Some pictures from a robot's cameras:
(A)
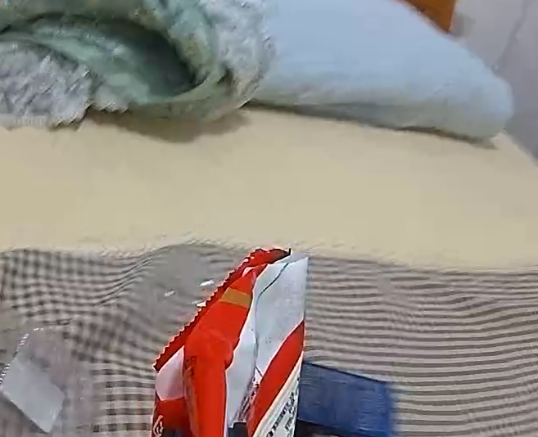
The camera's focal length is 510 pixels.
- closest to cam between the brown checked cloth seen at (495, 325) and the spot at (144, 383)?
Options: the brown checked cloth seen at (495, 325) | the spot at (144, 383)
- the spot at (144, 383)
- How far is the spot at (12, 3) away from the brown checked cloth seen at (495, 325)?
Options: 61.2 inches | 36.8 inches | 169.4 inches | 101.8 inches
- 36.8 inches
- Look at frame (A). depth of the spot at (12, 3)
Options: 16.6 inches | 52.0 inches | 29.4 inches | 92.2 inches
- 29.4 inches
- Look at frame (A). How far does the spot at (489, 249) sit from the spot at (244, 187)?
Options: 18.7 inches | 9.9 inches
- 18.7 inches
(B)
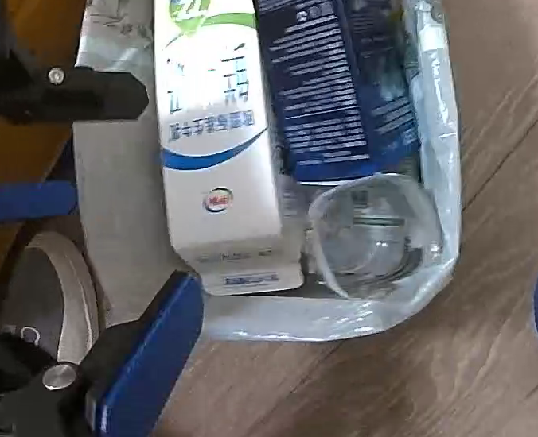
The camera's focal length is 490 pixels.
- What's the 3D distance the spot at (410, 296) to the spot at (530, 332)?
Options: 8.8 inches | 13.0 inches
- 8.8 inches
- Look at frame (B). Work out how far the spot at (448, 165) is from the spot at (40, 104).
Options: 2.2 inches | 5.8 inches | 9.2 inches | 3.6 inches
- 5.8 inches
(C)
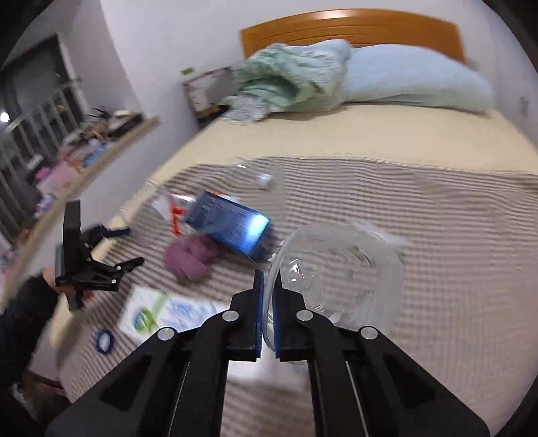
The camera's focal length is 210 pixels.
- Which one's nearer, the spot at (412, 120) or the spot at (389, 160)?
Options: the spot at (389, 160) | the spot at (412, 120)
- the spot at (389, 160)
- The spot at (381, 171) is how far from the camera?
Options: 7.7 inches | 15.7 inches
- 15.7 inches
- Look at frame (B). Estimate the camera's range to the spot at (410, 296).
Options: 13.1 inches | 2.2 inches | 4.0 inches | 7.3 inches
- 7.3 inches
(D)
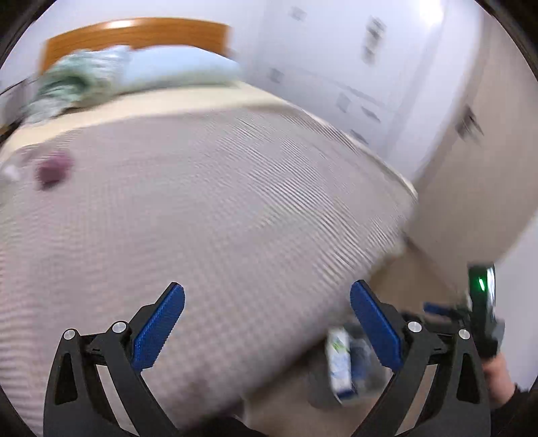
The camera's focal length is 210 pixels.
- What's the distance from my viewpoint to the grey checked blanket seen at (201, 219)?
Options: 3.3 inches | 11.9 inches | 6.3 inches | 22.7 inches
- 11.9 inches
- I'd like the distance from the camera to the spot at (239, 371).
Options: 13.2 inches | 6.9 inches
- 6.9 inches
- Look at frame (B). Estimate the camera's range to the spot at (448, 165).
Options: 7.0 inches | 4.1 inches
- 7.0 inches
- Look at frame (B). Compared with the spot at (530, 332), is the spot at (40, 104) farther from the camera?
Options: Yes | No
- No
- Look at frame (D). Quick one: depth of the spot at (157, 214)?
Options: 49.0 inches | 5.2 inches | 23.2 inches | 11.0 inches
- 11.0 inches
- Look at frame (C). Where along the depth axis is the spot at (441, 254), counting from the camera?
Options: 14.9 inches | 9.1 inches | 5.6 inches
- 9.1 inches
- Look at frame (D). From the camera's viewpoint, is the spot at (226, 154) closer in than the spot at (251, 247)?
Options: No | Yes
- No
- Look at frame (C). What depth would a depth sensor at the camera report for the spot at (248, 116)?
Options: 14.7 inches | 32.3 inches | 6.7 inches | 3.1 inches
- 32.3 inches
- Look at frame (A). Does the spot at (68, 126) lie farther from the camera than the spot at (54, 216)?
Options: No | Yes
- Yes
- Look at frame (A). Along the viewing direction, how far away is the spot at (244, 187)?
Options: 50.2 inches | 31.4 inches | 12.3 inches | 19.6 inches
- 31.4 inches
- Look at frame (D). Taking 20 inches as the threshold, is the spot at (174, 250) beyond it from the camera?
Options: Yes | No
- No
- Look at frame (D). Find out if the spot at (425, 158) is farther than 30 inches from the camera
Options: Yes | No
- Yes
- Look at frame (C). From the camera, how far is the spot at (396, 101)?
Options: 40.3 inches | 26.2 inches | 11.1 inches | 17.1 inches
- 26.2 inches
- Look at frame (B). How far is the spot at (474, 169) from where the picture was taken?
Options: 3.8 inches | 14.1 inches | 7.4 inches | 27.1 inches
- 14.1 inches
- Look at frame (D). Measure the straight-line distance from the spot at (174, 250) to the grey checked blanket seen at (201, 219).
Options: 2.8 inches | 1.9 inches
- 2.8 inches
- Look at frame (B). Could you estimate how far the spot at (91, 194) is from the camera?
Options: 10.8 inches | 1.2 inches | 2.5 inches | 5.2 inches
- 10.8 inches
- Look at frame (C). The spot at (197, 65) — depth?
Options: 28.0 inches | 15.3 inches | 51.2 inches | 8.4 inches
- 51.2 inches
